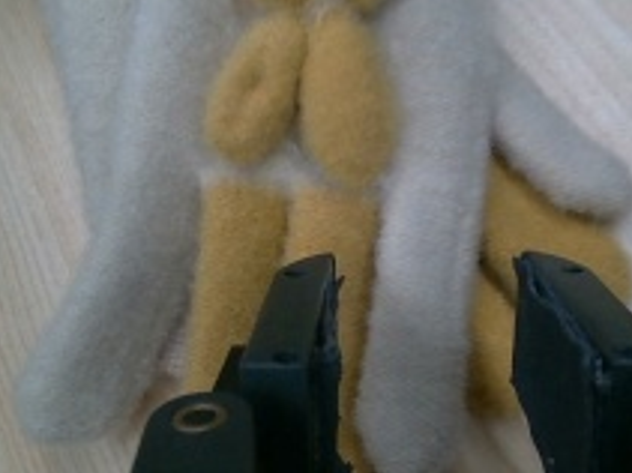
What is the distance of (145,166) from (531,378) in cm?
7.5

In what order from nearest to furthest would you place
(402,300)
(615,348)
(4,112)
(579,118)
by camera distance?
1. (615,348)
2. (402,300)
3. (579,118)
4. (4,112)

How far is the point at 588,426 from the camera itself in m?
0.069

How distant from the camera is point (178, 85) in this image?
12.0cm

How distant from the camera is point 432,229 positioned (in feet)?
0.391

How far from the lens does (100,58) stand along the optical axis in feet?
0.419

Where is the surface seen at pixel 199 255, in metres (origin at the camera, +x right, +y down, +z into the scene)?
(-0.021, 0.004, 0.124)

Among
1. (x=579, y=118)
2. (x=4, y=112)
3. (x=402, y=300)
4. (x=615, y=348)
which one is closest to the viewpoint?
(x=615, y=348)

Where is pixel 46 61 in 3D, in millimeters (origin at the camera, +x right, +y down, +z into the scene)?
(-72, -47, 183)

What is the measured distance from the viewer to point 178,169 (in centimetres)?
12.1

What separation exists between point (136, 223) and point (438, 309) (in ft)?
0.187

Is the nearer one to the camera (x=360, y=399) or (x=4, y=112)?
(x=360, y=399)

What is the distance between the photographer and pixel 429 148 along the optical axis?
122 mm

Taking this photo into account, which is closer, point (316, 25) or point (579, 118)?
point (316, 25)

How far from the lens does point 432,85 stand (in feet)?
0.409

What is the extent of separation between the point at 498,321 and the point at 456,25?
0.059 m

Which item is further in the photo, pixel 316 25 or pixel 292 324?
pixel 316 25

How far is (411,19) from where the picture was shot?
0.127 metres

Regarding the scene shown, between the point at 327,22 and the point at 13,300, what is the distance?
0.331 feet

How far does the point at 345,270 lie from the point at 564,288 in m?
0.044

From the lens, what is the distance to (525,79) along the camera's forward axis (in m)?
0.137

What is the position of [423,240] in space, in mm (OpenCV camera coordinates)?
(20, 1, 119)

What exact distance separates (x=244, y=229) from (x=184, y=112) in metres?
0.024
